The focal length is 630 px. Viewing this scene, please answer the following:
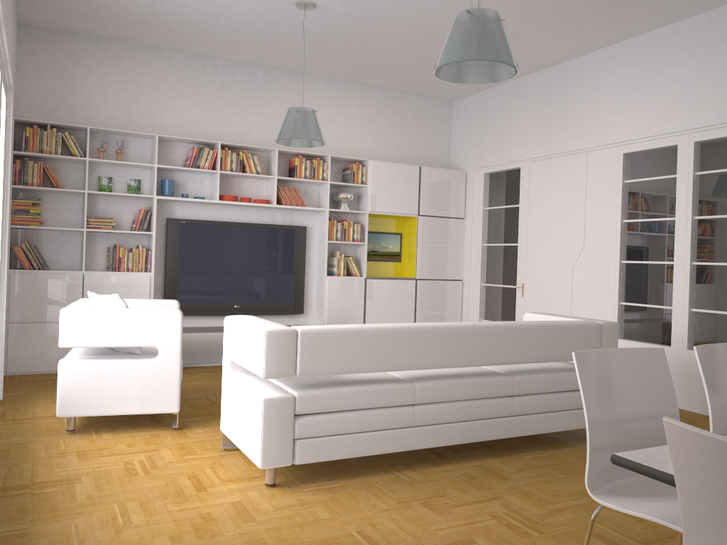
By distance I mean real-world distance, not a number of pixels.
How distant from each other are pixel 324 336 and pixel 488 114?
5.57m

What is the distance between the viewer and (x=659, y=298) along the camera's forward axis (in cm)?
587

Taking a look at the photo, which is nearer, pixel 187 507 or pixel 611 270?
pixel 187 507

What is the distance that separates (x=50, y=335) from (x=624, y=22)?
20.5ft

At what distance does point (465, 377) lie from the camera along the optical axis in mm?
3872

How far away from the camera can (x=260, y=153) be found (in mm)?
7482

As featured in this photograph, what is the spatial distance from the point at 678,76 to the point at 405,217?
12.0ft

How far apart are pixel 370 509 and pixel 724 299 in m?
3.85

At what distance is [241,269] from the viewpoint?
7313 mm

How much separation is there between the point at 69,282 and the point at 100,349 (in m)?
1.99

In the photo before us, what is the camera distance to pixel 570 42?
6361 mm

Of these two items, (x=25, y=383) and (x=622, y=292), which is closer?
(x=25, y=383)

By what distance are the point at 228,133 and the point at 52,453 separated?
4479 millimetres

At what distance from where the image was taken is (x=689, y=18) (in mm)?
5641

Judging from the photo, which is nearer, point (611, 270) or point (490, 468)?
point (490, 468)

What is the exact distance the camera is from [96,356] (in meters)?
4.35

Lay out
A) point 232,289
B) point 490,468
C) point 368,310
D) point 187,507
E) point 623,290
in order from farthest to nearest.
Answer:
point 368,310 > point 232,289 > point 623,290 > point 490,468 > point 187,507

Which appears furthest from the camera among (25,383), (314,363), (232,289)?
(232,289)

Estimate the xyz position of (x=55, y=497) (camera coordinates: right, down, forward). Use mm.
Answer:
(-1522, 1177, 3113)

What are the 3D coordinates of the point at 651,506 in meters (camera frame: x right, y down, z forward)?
(0.92, 0.79, 2.02)

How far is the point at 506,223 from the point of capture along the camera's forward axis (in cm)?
912

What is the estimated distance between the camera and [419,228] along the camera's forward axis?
817 centimetres

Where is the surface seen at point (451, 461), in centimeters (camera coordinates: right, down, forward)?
(55, 125, 388)
